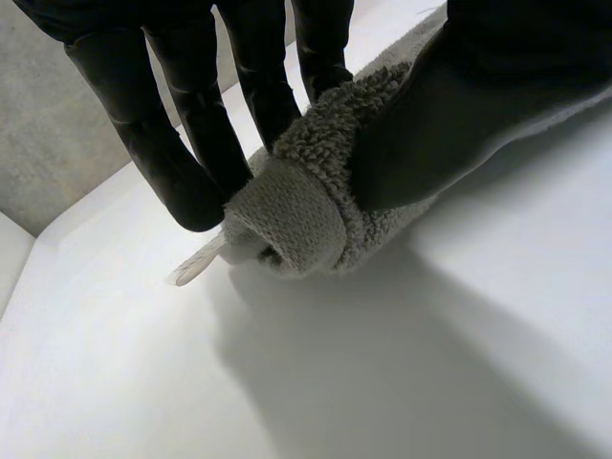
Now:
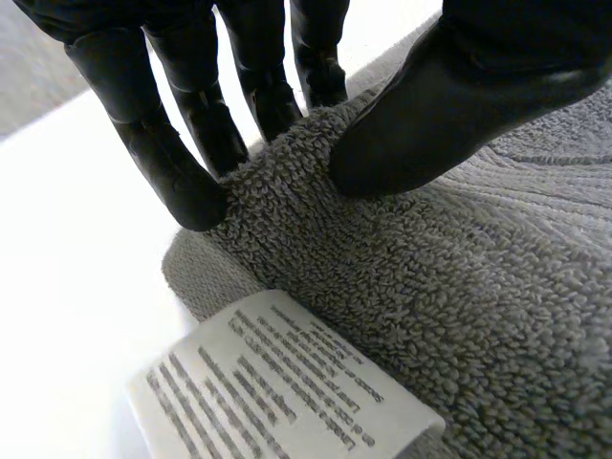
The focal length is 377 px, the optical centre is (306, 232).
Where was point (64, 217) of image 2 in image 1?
[166, 225]
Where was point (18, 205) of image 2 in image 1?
[128, 222]
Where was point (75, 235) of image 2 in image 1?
[176, 236]
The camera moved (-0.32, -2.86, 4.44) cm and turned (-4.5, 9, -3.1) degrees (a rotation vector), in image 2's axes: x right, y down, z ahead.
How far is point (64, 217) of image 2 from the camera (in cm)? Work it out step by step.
Same point in image 1: (166, 225)
Lens distortion: small
With the camera's turn undone = (166, 225) rotated by (4.5, -9, 3.1) degrees = (94, 184)
Parallax in y = 184 − 217 = -33 px
Pixels from centre = 184 − 232 = -48 px
Depth = (focal length × move down − pixels from centre × move ahead) ÷ parallax = (377 × (-2.86) − (-48) × 4.44) ÷ (-33) = (-1078.22 − (-213.12)) ÷ (-33) = -865.1 ÷ (-33) = 26.2 cm
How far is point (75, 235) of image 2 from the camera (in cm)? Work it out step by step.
Same point in image 1: (176, 236)
Lens distortion: small
With the camera's turn undone = (176, 236) rotated by (4.5, -9, 3.1) degrees = (106, 196)
Parallax in y = 196 − 235 = -39 px
Pixels from centre = 196 − 232 = -36 px
Depth = (focal length × move down − pixels from centre × move ahead) ÷ parallax = (377 × (-2.86) − (-36) × 4.44) ÷ (-39) = (-1078.22 − (-159.84)) ÷ (-39) = -918.38 ÷ (-39) = 23.5 cm
